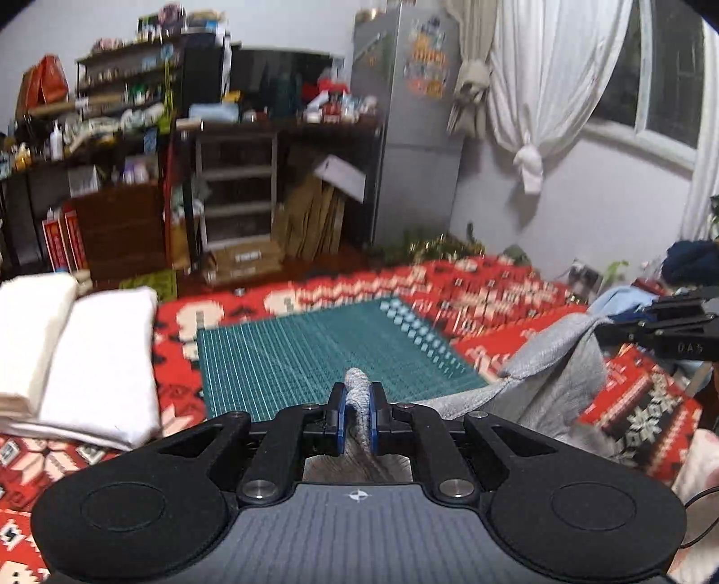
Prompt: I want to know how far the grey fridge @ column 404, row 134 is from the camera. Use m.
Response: 1.506

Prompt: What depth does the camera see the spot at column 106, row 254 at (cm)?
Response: 134.1

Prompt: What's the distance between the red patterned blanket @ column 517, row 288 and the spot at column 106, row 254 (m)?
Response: 1.789

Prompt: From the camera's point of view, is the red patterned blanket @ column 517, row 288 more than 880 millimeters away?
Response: no

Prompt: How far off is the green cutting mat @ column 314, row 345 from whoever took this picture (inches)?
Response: 15.7

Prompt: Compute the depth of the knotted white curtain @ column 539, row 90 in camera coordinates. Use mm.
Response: 1085

